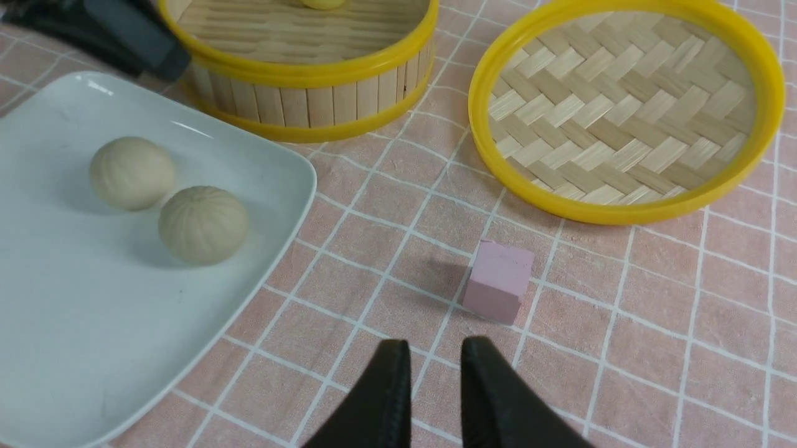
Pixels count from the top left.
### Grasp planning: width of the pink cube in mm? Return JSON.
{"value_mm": 34}

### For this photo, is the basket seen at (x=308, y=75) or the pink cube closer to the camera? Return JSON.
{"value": "pink cube"}

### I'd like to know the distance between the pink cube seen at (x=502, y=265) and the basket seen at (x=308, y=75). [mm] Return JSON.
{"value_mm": 193}

